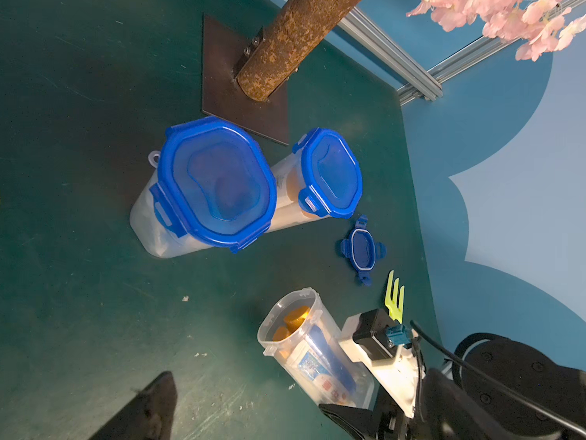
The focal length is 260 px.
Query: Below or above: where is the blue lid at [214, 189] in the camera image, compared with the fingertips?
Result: above
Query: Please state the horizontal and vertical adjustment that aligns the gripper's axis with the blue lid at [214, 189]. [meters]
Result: left: 0.058 m / up: 0.027 m
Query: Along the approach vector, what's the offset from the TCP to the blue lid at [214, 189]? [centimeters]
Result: 11.0 cm
